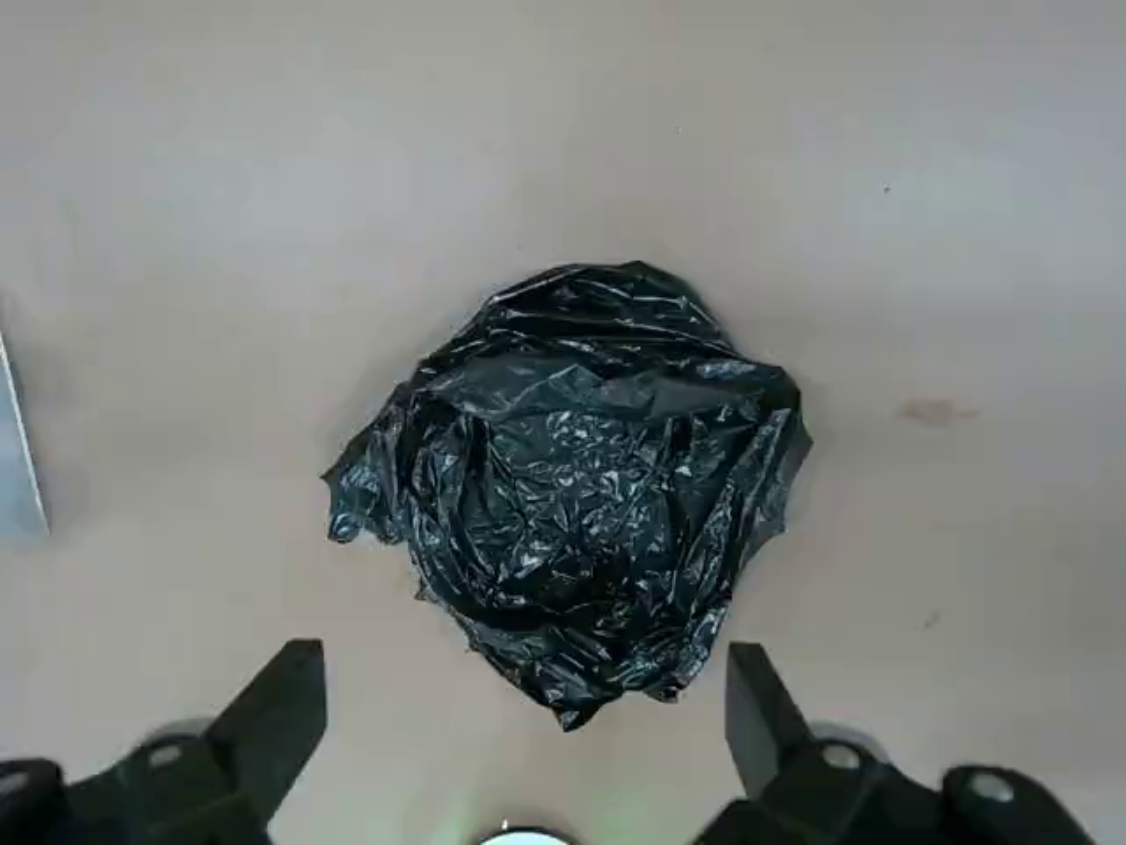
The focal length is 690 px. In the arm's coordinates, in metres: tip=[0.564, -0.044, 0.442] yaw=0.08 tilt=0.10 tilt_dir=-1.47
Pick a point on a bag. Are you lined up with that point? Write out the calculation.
Bag: pixel (581, 458)
Going straight down, the gripper lands at: (560, 402)
Gap right in the image ≈ 0.014 m
Gap up in the image ≈ -0.073 m
Image right, in the arm's axes = (cos(yaw), sin(yaw)) = (cos(0.08), sin(0.08)) = (0.997, 0.080)
Image up, in the arm's axes = (-sin(yaw), cos(yaw)) = (-0.080, 0.997)
Move = gap right × image right + gap up × image up = 0.014 × (0.997, 0.080) + (-0.073) × (-0.080, 0.997) = (0.020, -0.072) m
Target = tip + move = (0.564, -0.044) + (0.020, -0.072) = (0.584, -0.116) m
Length of the move = √(0.020² + (-0.072)²) = 0.075 m
Lined up (within 0.02 m)? 0.075 ≥ 0.02, so no
